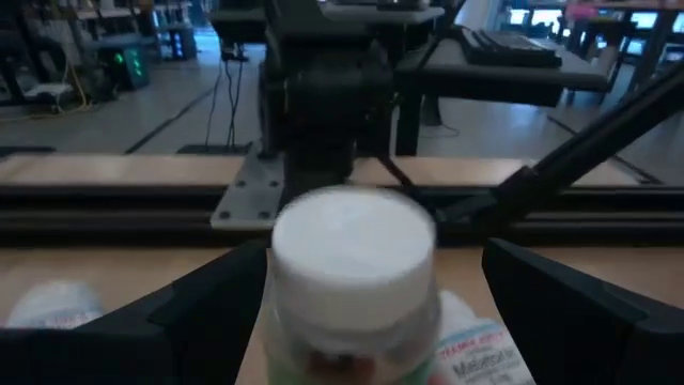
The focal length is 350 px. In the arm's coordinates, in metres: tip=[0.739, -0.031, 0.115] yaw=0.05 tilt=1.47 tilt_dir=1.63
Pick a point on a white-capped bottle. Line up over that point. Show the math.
White-capped bottle: at (353, 280)
Spot straight below the gripper: (377, 256)
Gap right in the image ≈ -0.007 m
Gap up in the image ≈ -0.026 m
Image right, in the arm's axes = (cos(yaw), sin(yaw)) = (cos(0.05), sin(0.05)) = (0.999, 0.050)
Image up, in the arm's axes = (-sin(yaw), cos(yaw)) = (-0.050, 0.999)
Move = gap right × image right + gap up × image up = -0.007 × (0.999, 0.050) + (-0.026) × (-0.050, 0.999) = (-0.006, -0.026) m
Target = tip + move = (0.739, -0.031) + (-0.006, -0.026) = (0.733, -0.057) m
Length of the move = √((-0.006)² + (-0.026)²) = 0.027 m
Lined up already (within 0.02 m)? 0.027 ≥ 0.02, so no
